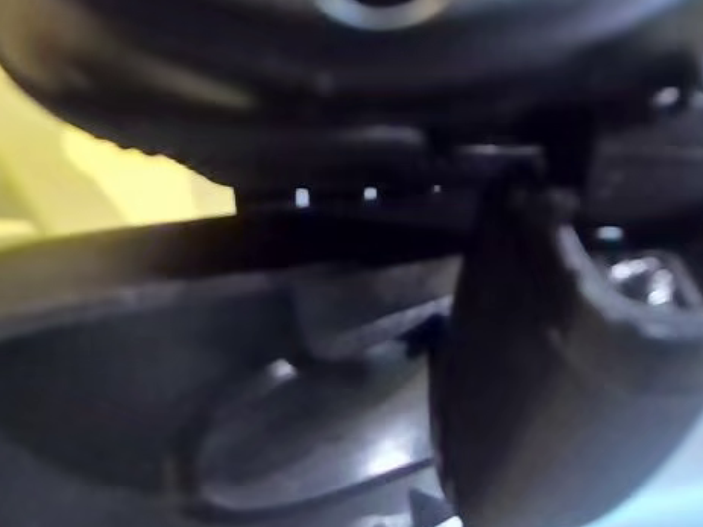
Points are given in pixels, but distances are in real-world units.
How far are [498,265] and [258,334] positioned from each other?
0.052 metres

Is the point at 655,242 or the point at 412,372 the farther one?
the point at 412,372

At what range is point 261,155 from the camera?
6.2 cm

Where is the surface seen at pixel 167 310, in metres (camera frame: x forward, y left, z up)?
(0.090, 0.036, -0.009)

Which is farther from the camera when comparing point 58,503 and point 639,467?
point 58,503

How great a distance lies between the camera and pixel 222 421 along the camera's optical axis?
0.099 metres

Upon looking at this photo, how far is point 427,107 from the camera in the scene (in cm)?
5.3

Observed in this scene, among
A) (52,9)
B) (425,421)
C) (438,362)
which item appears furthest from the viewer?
(425,421)

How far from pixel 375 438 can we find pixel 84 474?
6.8 cm

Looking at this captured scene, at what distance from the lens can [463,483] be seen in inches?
3.15

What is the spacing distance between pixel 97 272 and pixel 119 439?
0.049 meters

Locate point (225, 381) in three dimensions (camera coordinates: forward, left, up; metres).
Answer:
(0.095, 0.027, -0.025)

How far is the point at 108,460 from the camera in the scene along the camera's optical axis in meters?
0.101

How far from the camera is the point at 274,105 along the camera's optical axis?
54mm

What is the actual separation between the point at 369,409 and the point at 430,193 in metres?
0.056

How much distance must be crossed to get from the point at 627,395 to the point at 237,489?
90 mm

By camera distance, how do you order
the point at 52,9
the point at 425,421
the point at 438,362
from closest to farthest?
the point at 52,9 < the point at 438,362 < the point at 425,421

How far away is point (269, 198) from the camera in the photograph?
7.8 centimetres

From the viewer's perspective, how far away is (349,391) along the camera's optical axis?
0.102 meters

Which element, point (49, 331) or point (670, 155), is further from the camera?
point (49, 331)

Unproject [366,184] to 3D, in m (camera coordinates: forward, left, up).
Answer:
(0.072, -0.002, 0.012)

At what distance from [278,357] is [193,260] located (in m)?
0.034

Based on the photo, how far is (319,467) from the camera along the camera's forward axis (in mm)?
109
